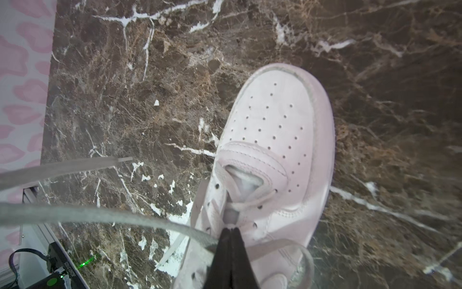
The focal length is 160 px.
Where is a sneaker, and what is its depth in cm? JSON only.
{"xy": [265, 192], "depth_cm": 10.3}
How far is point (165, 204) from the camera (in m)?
0.240
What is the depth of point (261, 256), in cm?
9.8
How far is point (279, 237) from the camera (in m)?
0.112
